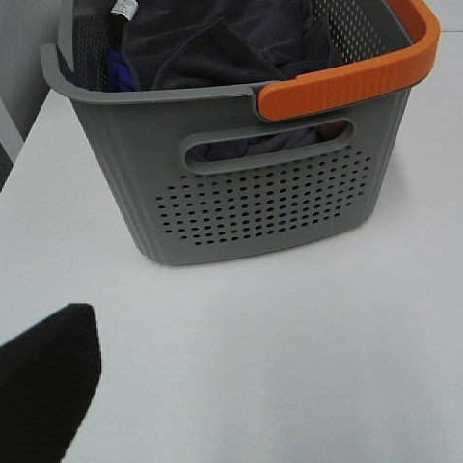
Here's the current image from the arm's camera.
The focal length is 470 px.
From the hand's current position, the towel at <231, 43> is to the left.
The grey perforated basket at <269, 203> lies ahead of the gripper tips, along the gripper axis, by 9.8 inches.
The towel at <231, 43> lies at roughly 18.8 inches from the camera.
